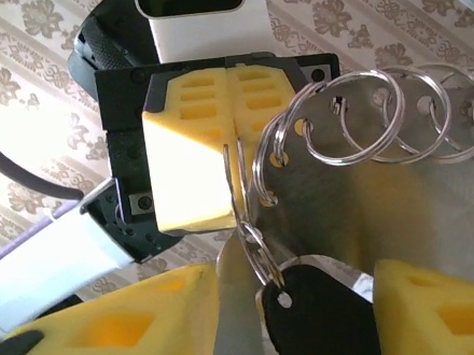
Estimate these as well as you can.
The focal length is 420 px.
My fingers vs the small dark key @ column 324, row 335: how far apart, left to right in millimeters?
right: 6

Where does the small dark key @ column 324, row 335 lie vertically with respect to the gripper's line of approach, according to the wrist camera in millimeters?
down: 12

